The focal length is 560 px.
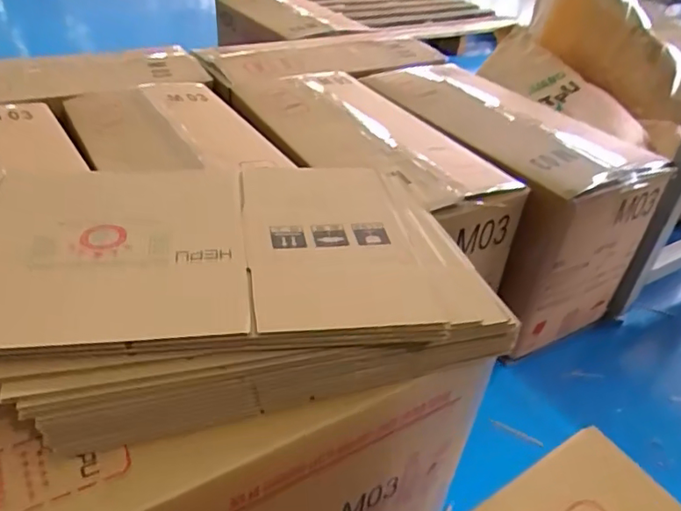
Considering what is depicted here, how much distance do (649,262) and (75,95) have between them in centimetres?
119.4

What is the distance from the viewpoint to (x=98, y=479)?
17.25 inches

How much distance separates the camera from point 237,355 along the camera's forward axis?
0.47 meters

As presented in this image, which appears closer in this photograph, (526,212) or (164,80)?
(526,212)

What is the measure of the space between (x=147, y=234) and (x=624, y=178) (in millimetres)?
776

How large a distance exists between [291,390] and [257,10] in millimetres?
1427

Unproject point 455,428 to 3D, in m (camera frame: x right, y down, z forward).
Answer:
(0.138, 0.207, 0.688)

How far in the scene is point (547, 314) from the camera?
105.3 cm

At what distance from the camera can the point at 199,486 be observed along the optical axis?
1.468ft

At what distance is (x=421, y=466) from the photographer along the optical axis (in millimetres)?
679

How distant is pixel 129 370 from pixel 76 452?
0.08m

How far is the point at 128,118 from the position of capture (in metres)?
1.00

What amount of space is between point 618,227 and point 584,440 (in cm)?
65.2

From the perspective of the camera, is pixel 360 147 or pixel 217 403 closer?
pixel 217 403

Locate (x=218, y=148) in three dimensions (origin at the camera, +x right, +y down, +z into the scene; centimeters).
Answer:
(-21.8, -19.1, 100.1)

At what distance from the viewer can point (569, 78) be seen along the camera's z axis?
1.58m

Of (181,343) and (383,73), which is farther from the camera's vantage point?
(383,73)

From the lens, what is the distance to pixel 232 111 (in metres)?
1.06

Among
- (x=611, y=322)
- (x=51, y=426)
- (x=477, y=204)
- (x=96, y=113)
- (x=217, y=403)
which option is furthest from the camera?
(x=611, y=322)

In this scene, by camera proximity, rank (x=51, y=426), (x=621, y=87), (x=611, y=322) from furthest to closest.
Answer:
(x=621, y=87)
(x=611, y=322)
(x=51, y=426)

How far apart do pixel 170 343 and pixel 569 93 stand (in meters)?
1.42

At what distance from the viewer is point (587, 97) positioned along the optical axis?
4.873ft

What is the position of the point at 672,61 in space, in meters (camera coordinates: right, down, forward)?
(0.891, -0.523, 1.570)
